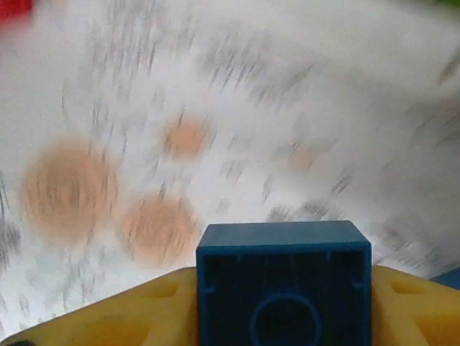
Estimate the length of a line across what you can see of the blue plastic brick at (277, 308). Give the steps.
Physical span: about 3.0 cm
Edges: (199, 308), (369, 308)
Span in pixels = 369 - 199 = 170 px
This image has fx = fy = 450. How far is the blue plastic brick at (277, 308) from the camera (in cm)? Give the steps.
Distance from the camera = focal length * physical span / span in pixels = 450 * 3.0 / 170 = 7.9 cm
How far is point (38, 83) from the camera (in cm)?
19.4
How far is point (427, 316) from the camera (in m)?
0.070
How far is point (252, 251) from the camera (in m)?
0.080
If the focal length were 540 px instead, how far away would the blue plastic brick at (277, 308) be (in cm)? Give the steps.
Distance from the camera = focal length * physical span / span in pixels = 540 * 3.0 / 170 = 9.5 cm
